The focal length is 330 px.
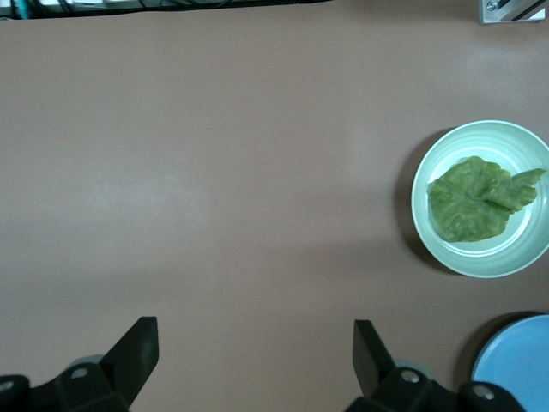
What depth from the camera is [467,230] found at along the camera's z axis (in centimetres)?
43.0

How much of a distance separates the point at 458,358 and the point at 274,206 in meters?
0.323

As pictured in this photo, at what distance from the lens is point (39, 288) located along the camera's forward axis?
0.429m

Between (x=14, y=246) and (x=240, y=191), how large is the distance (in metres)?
0.301

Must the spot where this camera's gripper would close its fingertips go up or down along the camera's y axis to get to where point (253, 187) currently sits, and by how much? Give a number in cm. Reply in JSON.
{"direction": "up", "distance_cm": 9.1}

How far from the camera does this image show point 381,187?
43.5 centimetres

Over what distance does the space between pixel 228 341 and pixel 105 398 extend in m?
0.370

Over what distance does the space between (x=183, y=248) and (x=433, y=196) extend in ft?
1.085

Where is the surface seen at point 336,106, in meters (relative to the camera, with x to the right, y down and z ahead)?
(0.077, -0.134, 0.429)

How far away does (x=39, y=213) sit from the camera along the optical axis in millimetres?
425

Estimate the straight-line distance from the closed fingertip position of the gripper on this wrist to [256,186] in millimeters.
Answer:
282

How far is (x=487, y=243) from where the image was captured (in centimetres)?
43.5

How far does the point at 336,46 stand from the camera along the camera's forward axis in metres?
0.426

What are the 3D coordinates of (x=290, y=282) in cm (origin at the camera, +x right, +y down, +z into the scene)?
(1.7, 9.6, 43.6)

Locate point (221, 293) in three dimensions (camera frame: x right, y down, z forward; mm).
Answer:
(-73, 110, 435)

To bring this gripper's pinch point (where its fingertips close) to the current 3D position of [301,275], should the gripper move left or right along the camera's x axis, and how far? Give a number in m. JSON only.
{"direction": "right", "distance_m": 0.042}

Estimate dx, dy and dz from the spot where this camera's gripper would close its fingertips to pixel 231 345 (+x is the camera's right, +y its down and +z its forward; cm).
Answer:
(-5.0, 11.7, 27.3)

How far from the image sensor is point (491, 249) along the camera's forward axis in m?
0.433

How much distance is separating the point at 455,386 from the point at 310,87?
1.461ft

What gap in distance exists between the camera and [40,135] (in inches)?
16.61

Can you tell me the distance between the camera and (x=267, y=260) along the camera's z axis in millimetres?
434

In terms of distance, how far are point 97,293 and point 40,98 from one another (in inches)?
10.23
